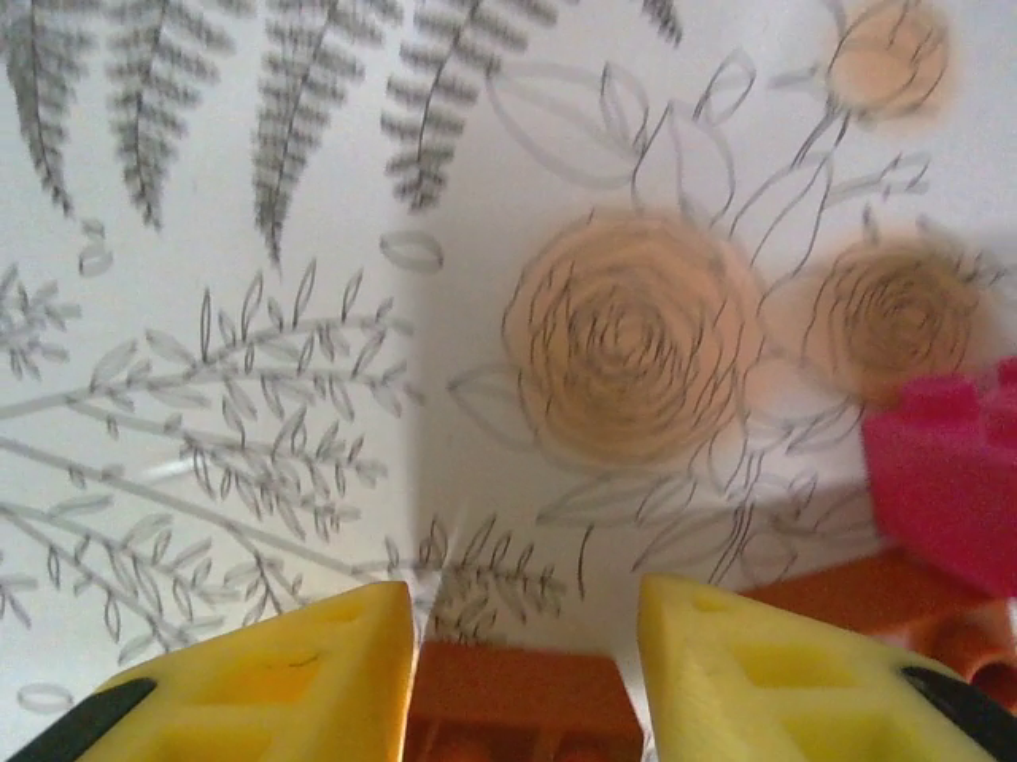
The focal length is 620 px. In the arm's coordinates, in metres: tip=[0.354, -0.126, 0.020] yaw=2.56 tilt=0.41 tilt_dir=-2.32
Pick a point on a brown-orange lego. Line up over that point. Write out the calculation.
Brown-orange lego: pixel (485, 705)
Spot straight below the gripper: (523, 597)
Gap right in the picture: about -0.007 m
Gap up in the picture: about -0.009 m
Picture right, in the arm's axes = (cos(yaw), sin(yaw)) = (cos(2.56), sin(2.56)) = (-0.836, 0.549)
Picture up, in the arm's axes = (-sin(yaw), cos(yaw)) = (-0.549, -0.836)
Move = gap right * picture right + gap up * picture up = -0.007 * (-0.836, 0.549) + (-0.009) * (-0.549, -0.836) = (0.011, 0.004) m
Target = tip + move = (0.354, -0.126) + (0.011, 0.004) = (0.365, -0.122) m
Length of the move = sqrt(0.011^2 + 0.004^2) = 0.012 m
Lined up already (within 0.02 m)? 0.012 < 0.02, so yes
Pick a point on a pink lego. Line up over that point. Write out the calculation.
Pink lego: pixel (941, 453)
Spot straight below the gripper: (523, 597)
Gap right in the picture: about 0.055 m
Gap up in the picture: about 0.024 m
Picture right, in the arm's axes = (cos(yaw), sin(yaw)) = (cos(2.56), sin(2.56)) = (-0.836, 0.549)
Picture up, in the arm's axes = (-sin(yaw), cos(yaw)) = (-0.549, -0.836)
Move = gap right * picture right + gap up * picture up = 0.055 * (-0.836, 0.549) + 0.024 * (-0.549, -0.836) = (-0.059, 0.010) m
Target = tip + move = (0.354, -0.126) + (-0.059, 0.010) = (0.295, -0.116) m
Length of the move = sqrt((-0.059)^2 + 0.010^2) = 0.060 m
Lined up already (within 0.02 m)? 0.060 >= 0.02, so no
